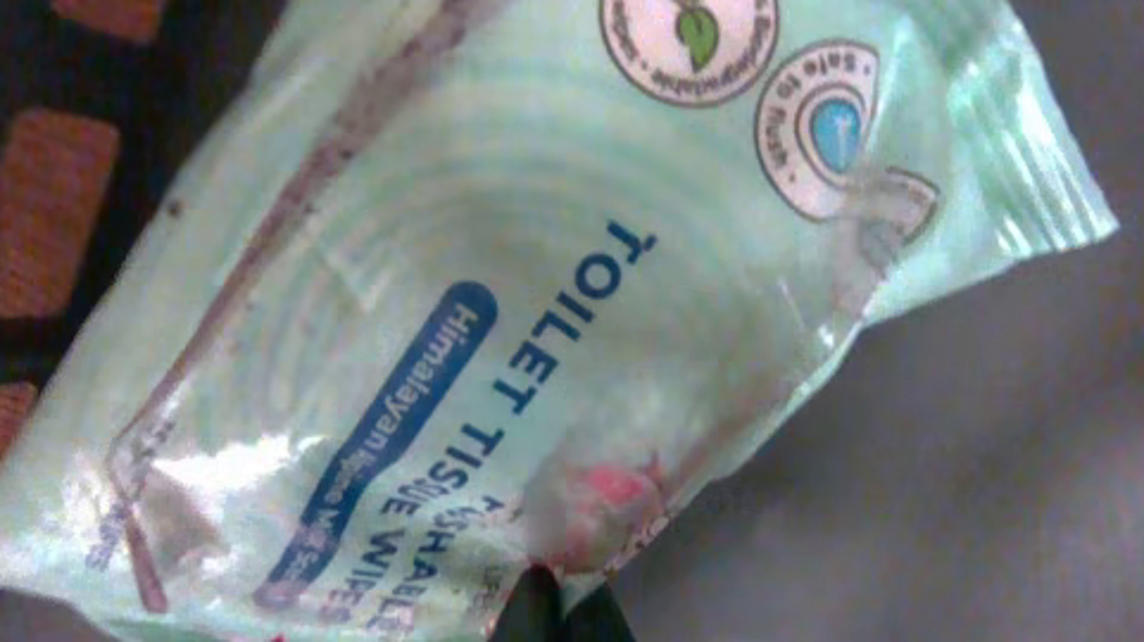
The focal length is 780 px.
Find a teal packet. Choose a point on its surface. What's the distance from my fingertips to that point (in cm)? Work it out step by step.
Where the fingertips would meet: at (560, 608), depth ~ 9.5 cm
Teal packet: at (626, 141), depth ~ 7.5 cm
Ahead = object depth - fingertip depth = 7.5 - 9.5 = -2.0 cm
Right of the fingertips ~ 0.7 cm
Down from the fingertips ~ -5.2 cm
Distance = sqrt(ahead**2 + right**2 + down**2) = sqrt((-2.0)**2 + 0.7**2 + (-5.2)**2) = 5.6 cm
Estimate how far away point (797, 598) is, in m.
0.10
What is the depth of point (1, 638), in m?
0.12
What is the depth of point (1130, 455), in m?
0.08
